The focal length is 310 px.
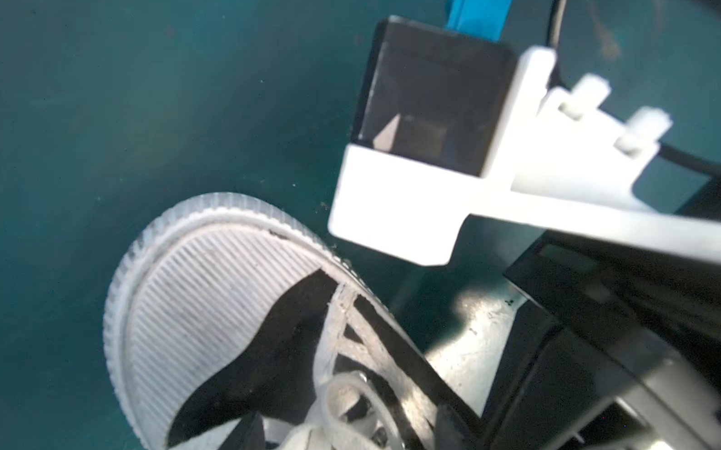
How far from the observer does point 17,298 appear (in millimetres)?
110

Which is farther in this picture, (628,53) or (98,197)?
(628,53)

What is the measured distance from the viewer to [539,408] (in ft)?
0.282

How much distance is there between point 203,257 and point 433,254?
78 millimetres

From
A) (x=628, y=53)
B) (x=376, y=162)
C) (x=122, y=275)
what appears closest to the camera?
(x=376, y=162)

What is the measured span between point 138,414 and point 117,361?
0.064ft

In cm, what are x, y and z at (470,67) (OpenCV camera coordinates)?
(2.5, -3.4, 7.4)

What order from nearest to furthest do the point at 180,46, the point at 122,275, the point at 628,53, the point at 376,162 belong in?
the point at 376,162 → the point at 122,275 → the point at 180,46 → the point at 628,53

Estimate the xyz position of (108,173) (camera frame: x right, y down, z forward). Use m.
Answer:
(-0.101, -0.019, 0.117)

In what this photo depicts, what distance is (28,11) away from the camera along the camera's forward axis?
111mm

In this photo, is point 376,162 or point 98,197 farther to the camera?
point 98,197

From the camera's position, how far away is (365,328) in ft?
0.361

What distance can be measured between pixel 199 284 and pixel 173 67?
84 millimetres

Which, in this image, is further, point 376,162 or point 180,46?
point 180,46

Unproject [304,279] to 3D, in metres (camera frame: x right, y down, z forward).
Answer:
(-0.021, 0.019, 0.110)

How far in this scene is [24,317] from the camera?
0.361 feet

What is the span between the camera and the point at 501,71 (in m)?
0.073

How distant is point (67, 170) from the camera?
0.374 feet

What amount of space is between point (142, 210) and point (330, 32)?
108 millimetres

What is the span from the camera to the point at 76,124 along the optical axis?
115 mm

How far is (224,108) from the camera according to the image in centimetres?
12.8

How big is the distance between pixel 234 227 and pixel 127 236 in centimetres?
5.2

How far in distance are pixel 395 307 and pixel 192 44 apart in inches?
5.49
